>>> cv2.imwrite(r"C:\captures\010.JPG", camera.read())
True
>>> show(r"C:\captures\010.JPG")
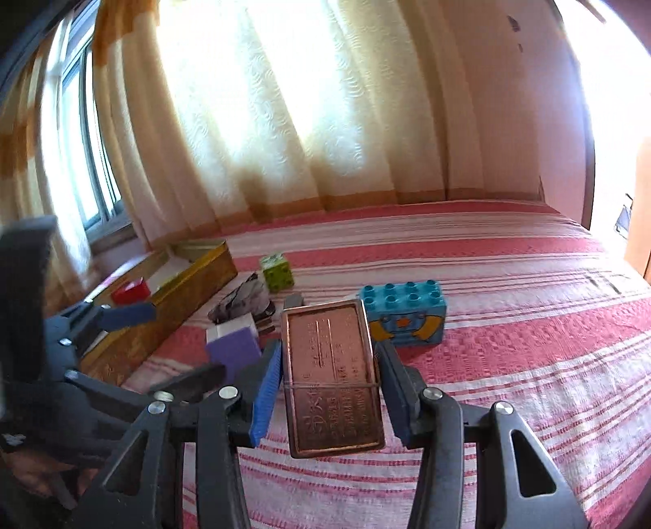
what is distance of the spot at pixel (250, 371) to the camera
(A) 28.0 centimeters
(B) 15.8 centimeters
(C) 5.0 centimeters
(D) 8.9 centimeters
(D)
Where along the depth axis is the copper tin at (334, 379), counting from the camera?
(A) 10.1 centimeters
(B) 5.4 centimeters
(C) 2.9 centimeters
(A)
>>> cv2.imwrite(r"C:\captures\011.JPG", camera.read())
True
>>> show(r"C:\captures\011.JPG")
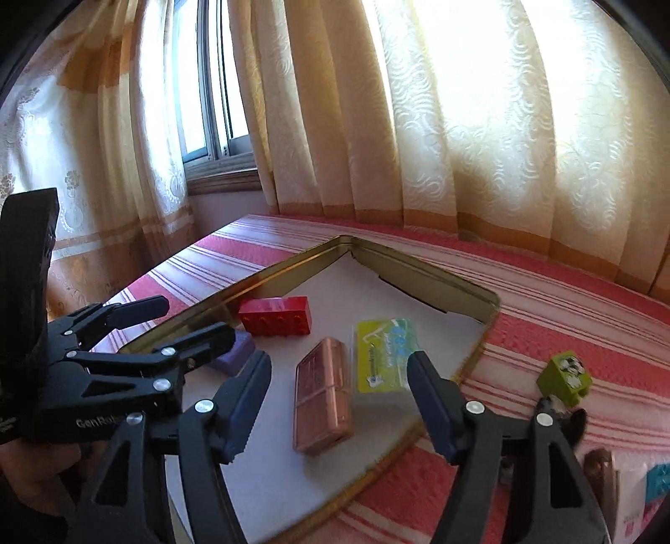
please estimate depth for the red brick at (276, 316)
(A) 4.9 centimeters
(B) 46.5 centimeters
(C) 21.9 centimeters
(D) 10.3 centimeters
(C)
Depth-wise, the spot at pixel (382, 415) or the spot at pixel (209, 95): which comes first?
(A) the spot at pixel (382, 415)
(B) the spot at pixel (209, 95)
(A)
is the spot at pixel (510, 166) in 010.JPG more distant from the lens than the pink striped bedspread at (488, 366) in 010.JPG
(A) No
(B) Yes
(B)
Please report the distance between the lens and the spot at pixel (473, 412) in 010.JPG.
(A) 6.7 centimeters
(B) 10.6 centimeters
(A)
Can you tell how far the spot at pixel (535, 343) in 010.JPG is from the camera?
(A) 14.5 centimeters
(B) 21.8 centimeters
(A)
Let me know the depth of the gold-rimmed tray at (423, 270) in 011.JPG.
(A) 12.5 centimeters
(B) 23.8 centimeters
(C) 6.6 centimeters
(B)
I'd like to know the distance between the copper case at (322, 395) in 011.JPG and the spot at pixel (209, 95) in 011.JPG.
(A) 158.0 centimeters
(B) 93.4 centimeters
(B)
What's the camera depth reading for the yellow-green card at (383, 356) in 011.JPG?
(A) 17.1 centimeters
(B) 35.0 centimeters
(A)
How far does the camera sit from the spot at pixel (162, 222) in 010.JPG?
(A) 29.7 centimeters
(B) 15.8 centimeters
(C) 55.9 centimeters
(C)
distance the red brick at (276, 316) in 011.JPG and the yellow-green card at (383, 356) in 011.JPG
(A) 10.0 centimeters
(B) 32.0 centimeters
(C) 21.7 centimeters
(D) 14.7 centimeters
(A)
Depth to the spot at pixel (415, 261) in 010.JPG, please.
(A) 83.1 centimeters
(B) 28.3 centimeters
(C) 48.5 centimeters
(B)
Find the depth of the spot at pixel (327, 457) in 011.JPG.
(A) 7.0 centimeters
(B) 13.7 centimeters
(B)
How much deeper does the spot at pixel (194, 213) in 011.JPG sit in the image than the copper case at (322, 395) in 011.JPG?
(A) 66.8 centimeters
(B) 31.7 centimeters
(A)
